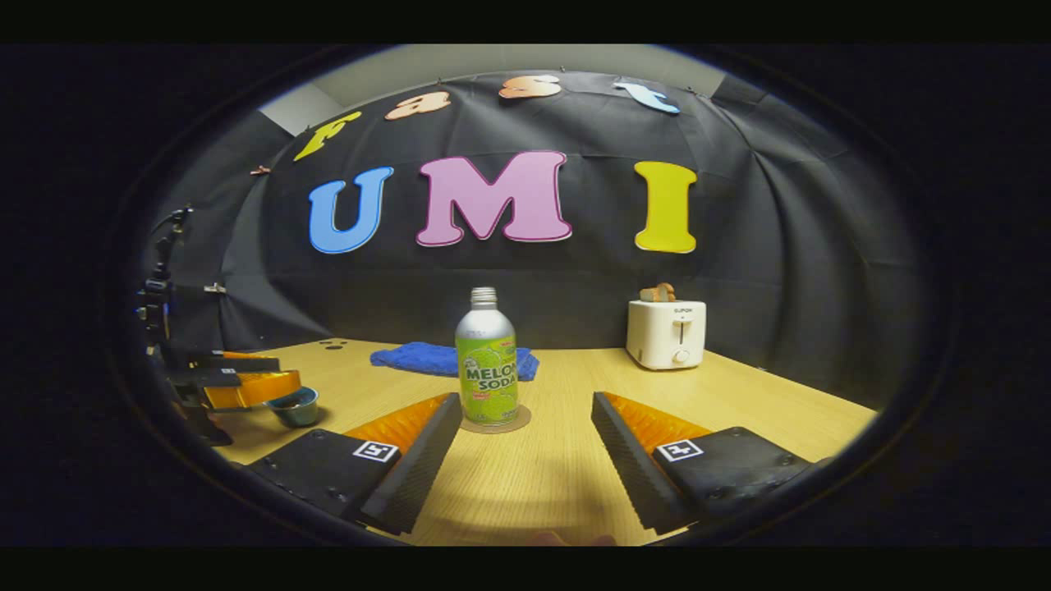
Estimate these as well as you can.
The physical width of the green label comes out to 0.060 m.
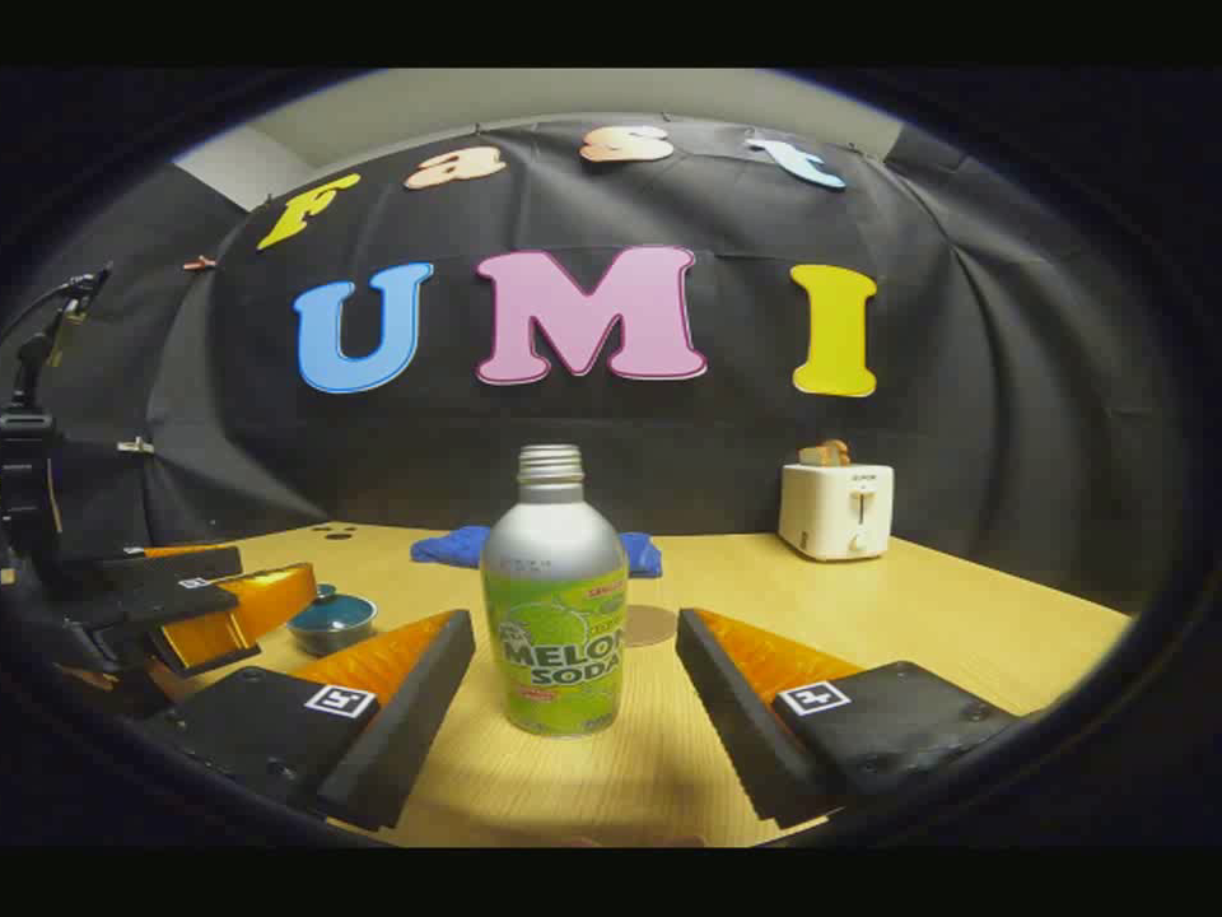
The physical width of the bottle comes out to 0.062 m.
